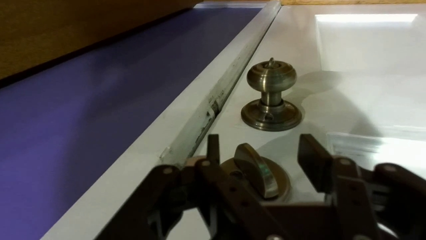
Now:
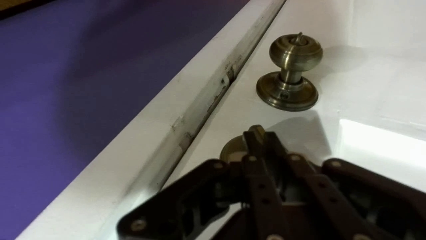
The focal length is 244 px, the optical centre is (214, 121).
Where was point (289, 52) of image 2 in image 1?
[264, 75]
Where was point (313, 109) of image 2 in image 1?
[298, 126]
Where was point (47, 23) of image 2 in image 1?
[39, 88]
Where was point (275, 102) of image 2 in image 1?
[261, 125]
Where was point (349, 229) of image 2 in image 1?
on the gripper
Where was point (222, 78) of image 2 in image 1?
[207, 111]
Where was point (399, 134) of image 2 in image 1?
[388, 138]
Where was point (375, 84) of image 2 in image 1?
[354, 98]
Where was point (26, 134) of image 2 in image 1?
[11, 188]
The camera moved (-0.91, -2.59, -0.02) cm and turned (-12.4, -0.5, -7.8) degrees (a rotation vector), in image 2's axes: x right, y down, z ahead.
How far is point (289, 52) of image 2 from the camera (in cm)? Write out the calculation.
In image 1: (264, 75)
Lens distortion: small
Corrected for the turn = (264, 75) rotated by (12.4, 0.5, 7.8) degrees = (279, 25)
Parallax in y = 25 - 52 = -27 px
Pixels from centre = 25 - 121 = -96 px
Depth = (focal length * move down - pixels from centre * move ahead) / parallax = (244 * (-2.59) - (-96) * (-0.02)) / (-27) = (-631.96 - 1.92) / (-27) = -633.88 / (-27) = 23.5 cm
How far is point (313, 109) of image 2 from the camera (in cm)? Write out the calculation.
In image 1: (298, 126)
Lens distortion: small
Corrected for the turn = (298, 126) rotated by (12.4, 0.5, 7.8) degrees = (304, 85)
Parallax in y = 85 - 109 = -24 px
Pixels from centre = 85 - 121 = -36 px
Depth = (focal length * move down - pixels from centre * move ahead) / parallax = (244 * (-2.59) - (-36) * (-0.02)) / (-24) = (-631.96 - 0.72) / (-24) = -632.68 / (-24) = 26.4 cm
